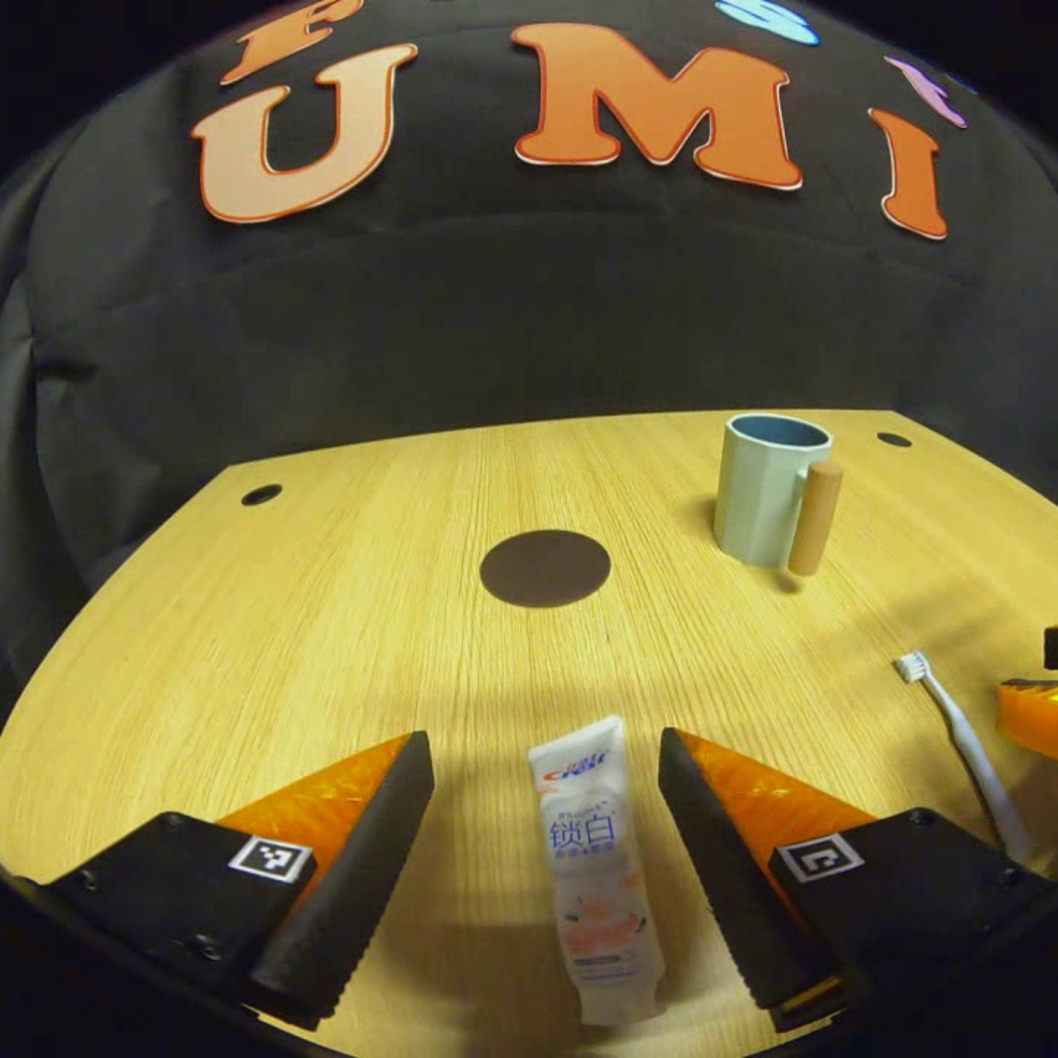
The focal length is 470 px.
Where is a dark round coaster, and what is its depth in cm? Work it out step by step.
Location: (544, 567)
Edges: (481, 568), (609, 568)
Apparent size = 609 - 481 = 128 px
True size ~ 8.6 cm
Depth = focal length * true size / apparent size = 470 * 8.6 / 128 = 31.6 cm
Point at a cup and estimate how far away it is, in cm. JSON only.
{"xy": [779, 479], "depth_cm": 26.3}
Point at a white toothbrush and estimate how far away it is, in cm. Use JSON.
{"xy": [910, 663], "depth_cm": 19.7}
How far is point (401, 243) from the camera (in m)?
0.43
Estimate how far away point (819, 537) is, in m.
0.24
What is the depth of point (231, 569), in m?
0.34
